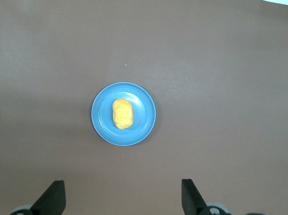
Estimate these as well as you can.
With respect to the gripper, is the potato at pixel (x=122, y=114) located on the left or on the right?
Left.

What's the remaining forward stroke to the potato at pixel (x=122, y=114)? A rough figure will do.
Approx. 42 cm.

